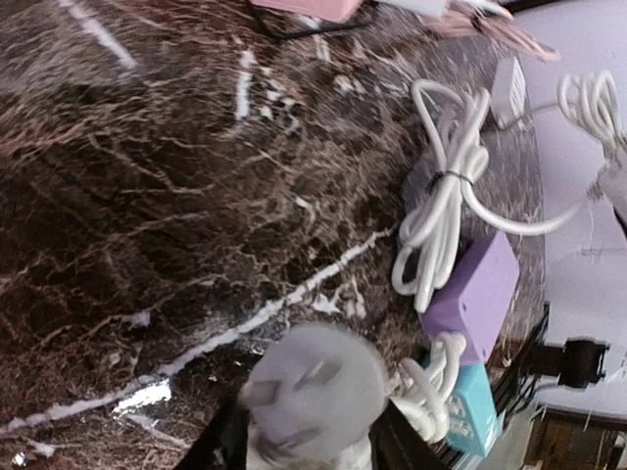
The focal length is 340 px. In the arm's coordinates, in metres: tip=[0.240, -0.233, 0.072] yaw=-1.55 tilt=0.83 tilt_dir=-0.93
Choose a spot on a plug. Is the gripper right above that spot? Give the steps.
Plug: at (507, 95)
Going straight down, the gripper lands at: (313, 414)
Offset right in the image ≈ 0.367 m
Offset up in the image ≈ 0.237 m
Image right, in the arm's axes = (cos(yaw), sin(yaw)) = (cos(-1.55), sin(-1.55)) = (0.021, -1.000)
Image up, in the arm's axes = (-sin(yaw), cos(yaw)) = (1.000, 0.021)
Move = offset right · image right + offset up · image up = 0.367 · (0.021, -1.000) + 0.237 · (1.000, 0.021) = (0.245, -0.362) m
Target = tip + move = (0.240, -0.233) + (0.245, -0.362) = (0.485, -0.595) m
Distance to move = √(0.245² + (-0.362)²) = 0.437 m
Lined up (within 0.02 m)? 0.437 ≥ 0.02, so no
